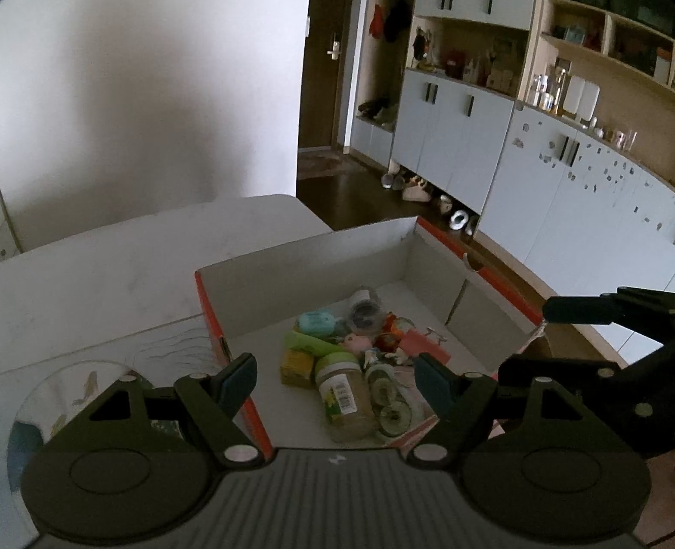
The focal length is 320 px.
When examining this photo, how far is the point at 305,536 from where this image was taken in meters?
0.038

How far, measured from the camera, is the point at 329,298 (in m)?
0.392

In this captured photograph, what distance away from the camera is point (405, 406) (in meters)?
0.271

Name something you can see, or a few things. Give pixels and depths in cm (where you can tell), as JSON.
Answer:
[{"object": "white table", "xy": [103, 269], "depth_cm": 43.1}, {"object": "green tube", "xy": [311, 343], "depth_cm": 30.1}, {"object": "green-lidded jar", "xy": [344, 394], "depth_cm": 26.4}, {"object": "cardboard box", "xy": [210, 321]}, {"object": "yellow block", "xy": [296, 362], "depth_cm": 29.8}, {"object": "blue case", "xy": [316, 322], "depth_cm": 31.7}]

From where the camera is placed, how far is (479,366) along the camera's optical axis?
326mm

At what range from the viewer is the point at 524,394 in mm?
79

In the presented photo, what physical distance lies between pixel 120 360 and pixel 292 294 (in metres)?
0.231

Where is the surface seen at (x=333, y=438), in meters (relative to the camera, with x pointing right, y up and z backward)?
(-0.004, -0.145, -0.259)

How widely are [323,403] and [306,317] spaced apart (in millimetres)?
87

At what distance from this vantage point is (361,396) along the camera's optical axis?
26.5 centimetres

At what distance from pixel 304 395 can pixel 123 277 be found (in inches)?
13.70

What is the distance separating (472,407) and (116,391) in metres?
0.101

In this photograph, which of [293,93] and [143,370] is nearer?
[143,370]

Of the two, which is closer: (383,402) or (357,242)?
(383,402)

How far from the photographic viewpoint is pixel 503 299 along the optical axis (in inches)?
12.31

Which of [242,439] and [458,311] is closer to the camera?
[242,439]

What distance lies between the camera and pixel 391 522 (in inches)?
1.59

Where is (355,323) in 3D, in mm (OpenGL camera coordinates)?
(19, -53, -341)
